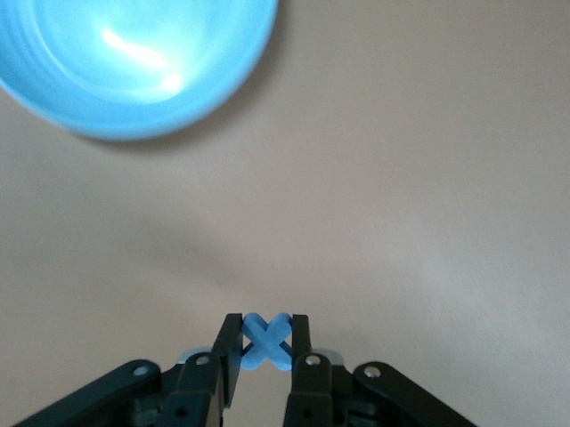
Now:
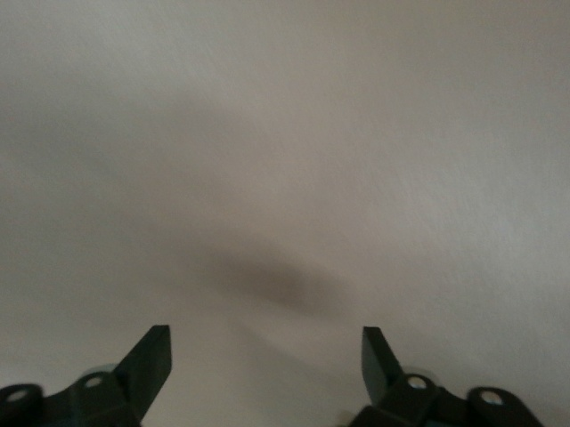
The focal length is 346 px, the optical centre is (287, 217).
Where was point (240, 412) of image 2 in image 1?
out of view
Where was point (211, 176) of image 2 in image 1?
out of view
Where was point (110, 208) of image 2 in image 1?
out of view
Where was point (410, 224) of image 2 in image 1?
out of view
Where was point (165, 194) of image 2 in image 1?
out of view
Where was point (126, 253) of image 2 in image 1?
out of view
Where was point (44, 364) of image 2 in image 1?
out of view
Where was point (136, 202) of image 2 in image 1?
out of view
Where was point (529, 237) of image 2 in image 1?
out of view
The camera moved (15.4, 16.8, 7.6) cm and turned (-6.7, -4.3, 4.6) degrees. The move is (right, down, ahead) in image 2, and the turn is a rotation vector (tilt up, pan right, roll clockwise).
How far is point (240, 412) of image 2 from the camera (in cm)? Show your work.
Same point in image 1: out of view, so can't triangulate
Estimated depth ≈ 20.5 cm
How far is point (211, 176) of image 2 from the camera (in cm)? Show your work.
Same point in image 1: out of view, so can't triangulate
Estimated depth ≈ 18.5 cm
